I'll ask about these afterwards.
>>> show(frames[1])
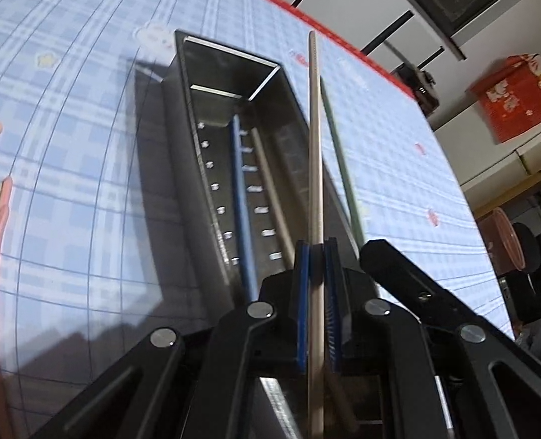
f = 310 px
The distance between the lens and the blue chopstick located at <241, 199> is 0.195 metres.
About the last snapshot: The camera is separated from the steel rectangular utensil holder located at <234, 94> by 0.239 metres.
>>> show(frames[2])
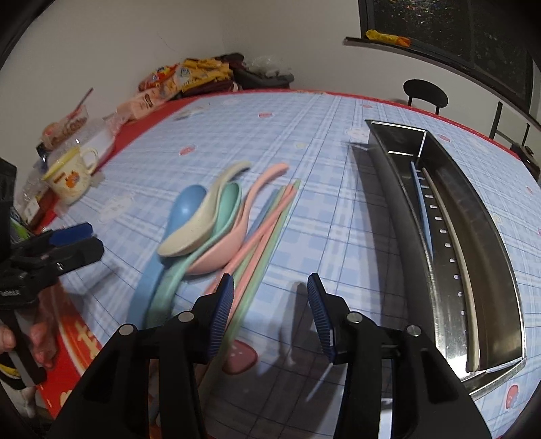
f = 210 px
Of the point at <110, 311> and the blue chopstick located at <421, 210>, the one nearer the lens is the point at <110, 311>.
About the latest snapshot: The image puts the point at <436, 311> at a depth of 0.072 metres.
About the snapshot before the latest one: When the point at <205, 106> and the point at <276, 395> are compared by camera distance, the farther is the point at <205, 106>.
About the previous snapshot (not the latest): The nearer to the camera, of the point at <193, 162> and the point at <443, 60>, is the point at <193, 162>.
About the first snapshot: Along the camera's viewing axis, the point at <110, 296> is 0.128 metres out.
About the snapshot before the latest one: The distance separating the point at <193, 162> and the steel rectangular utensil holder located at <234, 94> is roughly 0.125 metres.
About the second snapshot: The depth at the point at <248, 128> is 0.323 metres.
